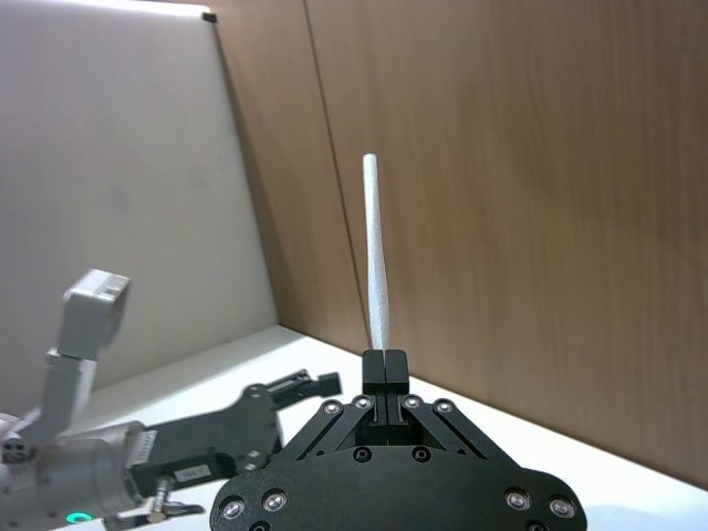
Query: How far does point (321, 145) lie from the point of view of this shot?
Result: 23.6 in
Query: If you measured straight from point (462, 200) to point (40, 81) with a ruler, what would you get?
Result: 29.6 in
Query: Can you tell if point (40, 81) is more than 20 in away from the camera?
Result: yes
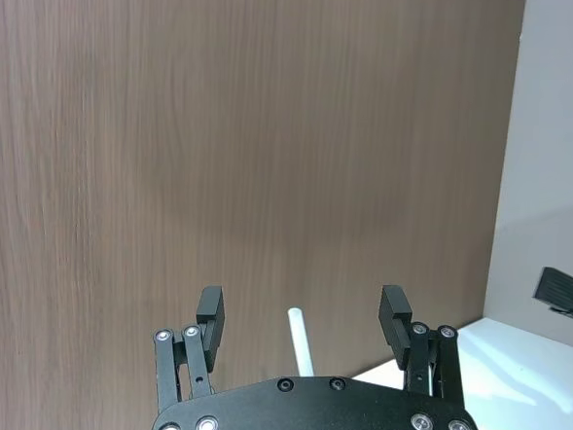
Query: How far does point (101, 355) lie from the point of view of this shot?
Result: 11.8 in
Query: If you measured straight from point (368, 96) to point (101, 355) with a ruler, what would you get?
Result: 14.6 in
Query: Can you tell if point (368, 96) is more than 30 in away from the camera?
Result: no
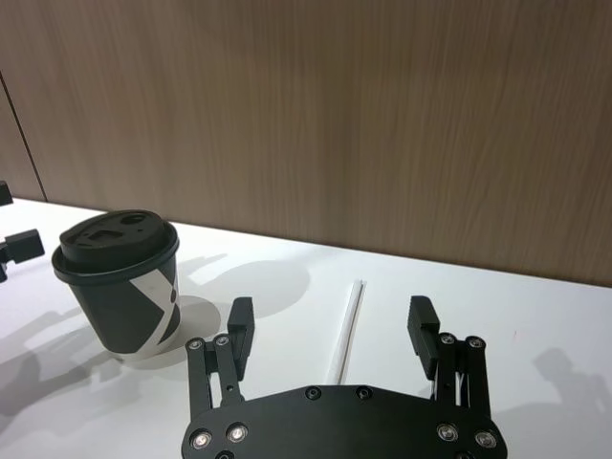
Query: How far does point (85, 234) lie from the point of view of this shot?
Result: 10.8 in
Query: If you measured straight from point (360, 440) to point (315, 38) with a ruler, what would you get?
Result: 13.9 in
Query: Can you tell if point (360, 440) is more than 8 in away from the camera?
Result: no
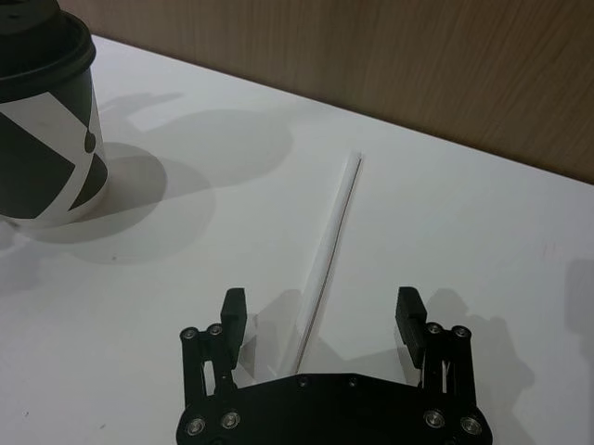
Query: How far does point (456, 81) lie from the point of view of this shot?
Result: 11.4 in
Query: If you measured straight from point (43, 280) to point (456, 81) with a ruler, what would you get?
Result: 12.3 in
Query: Can you tell if point (222, 199) is more than 4 in away from the camera?
Result: yes
